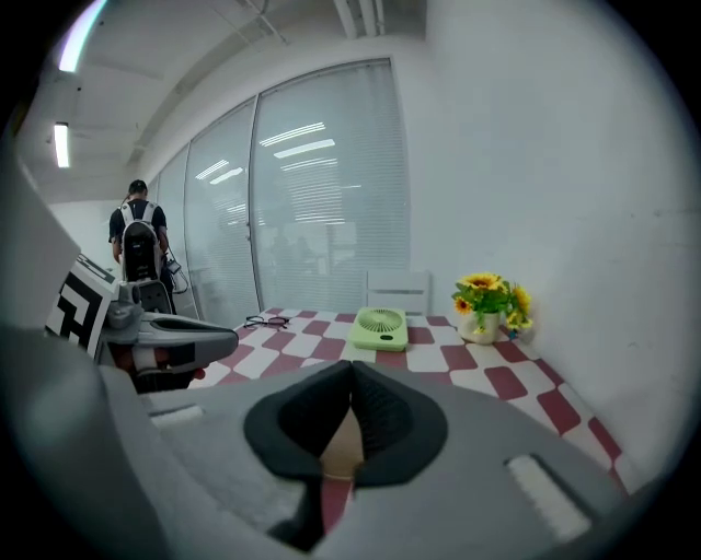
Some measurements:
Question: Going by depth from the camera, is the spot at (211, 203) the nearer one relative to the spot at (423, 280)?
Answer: Nope

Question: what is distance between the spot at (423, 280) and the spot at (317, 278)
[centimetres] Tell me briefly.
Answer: The spot at (423, 280) and the spot at (317, 278) are 63.2cm apart.

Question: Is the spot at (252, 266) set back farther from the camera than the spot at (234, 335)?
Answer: Yep

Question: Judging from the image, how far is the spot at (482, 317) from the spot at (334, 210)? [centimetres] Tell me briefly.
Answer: The real-world distance between the spot at (482, 317) and the spot at (334, 210) is approximately 87.9cm.

